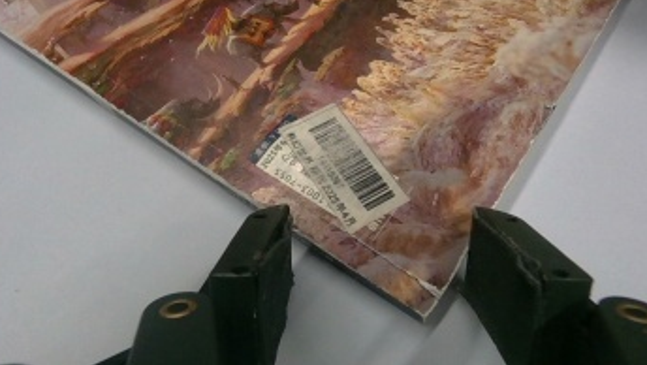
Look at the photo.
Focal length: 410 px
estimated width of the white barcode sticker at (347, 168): 2.0 cm
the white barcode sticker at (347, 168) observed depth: 11.8 cm
